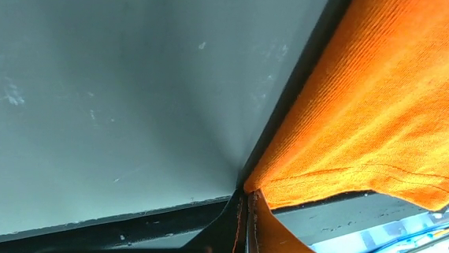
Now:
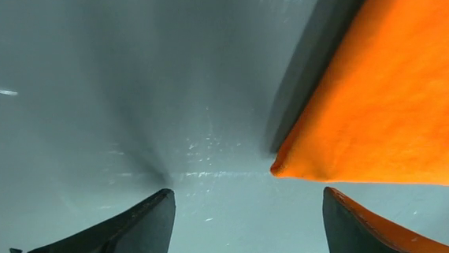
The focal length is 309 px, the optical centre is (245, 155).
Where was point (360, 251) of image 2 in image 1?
on the gripper
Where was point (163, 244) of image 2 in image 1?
on the gripper
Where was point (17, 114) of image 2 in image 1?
out of view
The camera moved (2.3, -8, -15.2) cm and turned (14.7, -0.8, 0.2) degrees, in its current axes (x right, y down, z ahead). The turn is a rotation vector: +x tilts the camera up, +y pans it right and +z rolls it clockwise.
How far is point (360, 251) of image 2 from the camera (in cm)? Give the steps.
Match in image 1: it moves with the camera, so can't triangulate
Depth ≈ 9.6 cm
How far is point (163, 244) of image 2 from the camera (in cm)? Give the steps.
Match in image 1: it moves with the camera, so can't triangulate
Depth ≈ 13.0 cm
